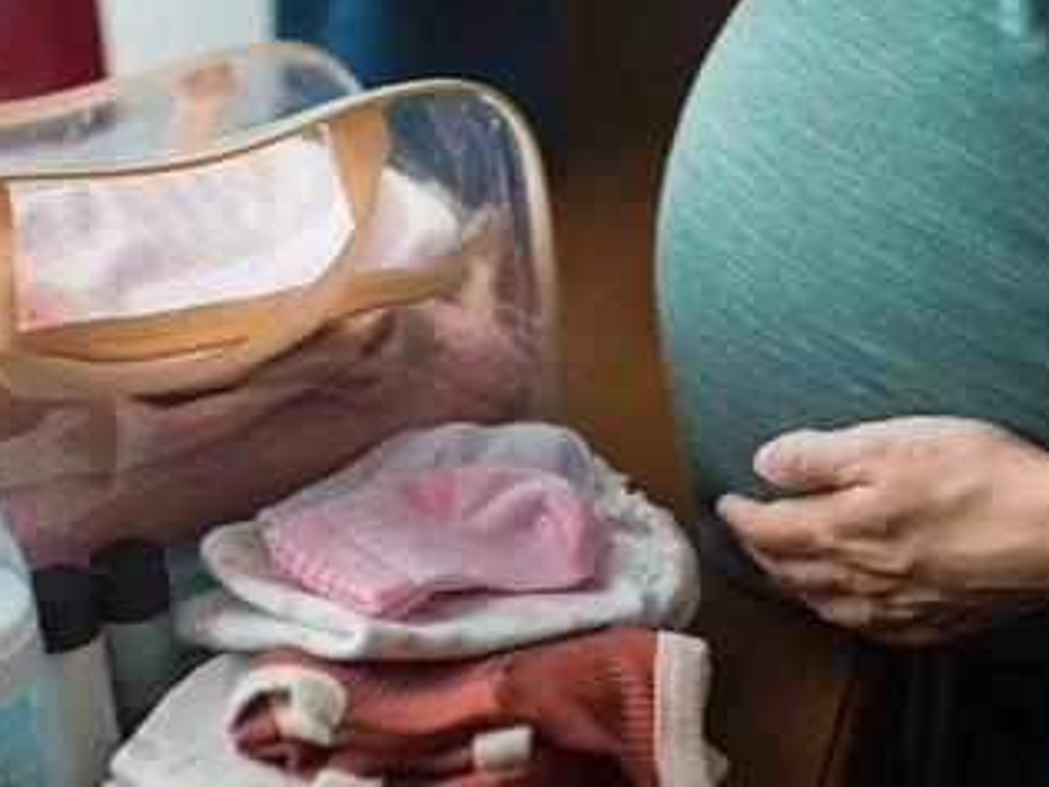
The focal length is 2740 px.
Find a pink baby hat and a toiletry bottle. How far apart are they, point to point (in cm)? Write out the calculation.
Pink baby hat: pixel (439, 539), depth: about 121.0 cm
Toiletry bottle: pixel (137, 625), depth: about 120.4 cm
Difference across the image: about 13.8 cm
Depth difference = 121.0 - 120.4 = 0.6 cm
Straight-line distance = sqrt(difference across the image^2 + depth difference^2) = sqrt(13.8^2 + 0.6^2) = 13.8 cm
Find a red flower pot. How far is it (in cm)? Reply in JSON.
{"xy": [8, 24], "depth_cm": 176.6}
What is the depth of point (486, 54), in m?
1.75
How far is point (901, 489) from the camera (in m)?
1.19
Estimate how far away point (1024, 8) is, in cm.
118.5
